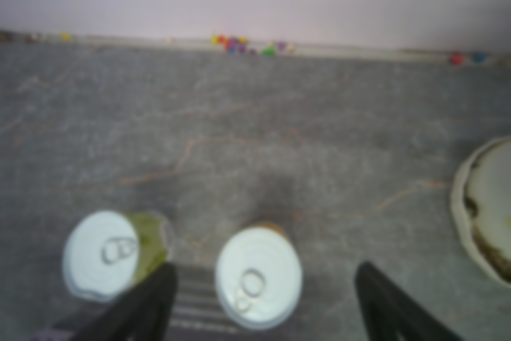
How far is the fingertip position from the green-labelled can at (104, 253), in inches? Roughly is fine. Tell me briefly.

7 inches.

